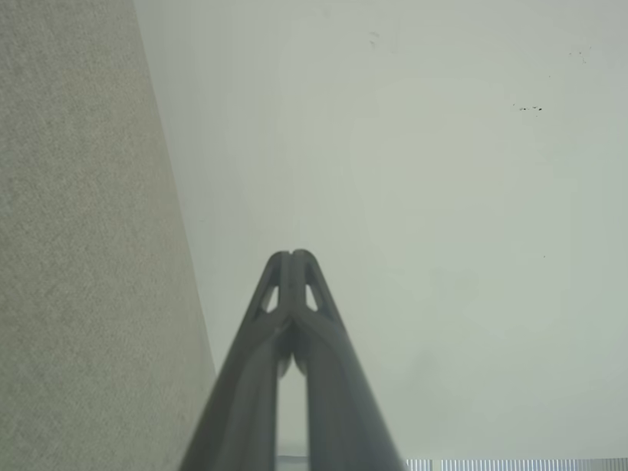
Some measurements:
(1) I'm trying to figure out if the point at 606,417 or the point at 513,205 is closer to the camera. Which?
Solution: The point at 513,205.
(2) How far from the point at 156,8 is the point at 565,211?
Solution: 74.5 centimeters.
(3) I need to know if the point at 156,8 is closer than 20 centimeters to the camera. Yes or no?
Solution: No.
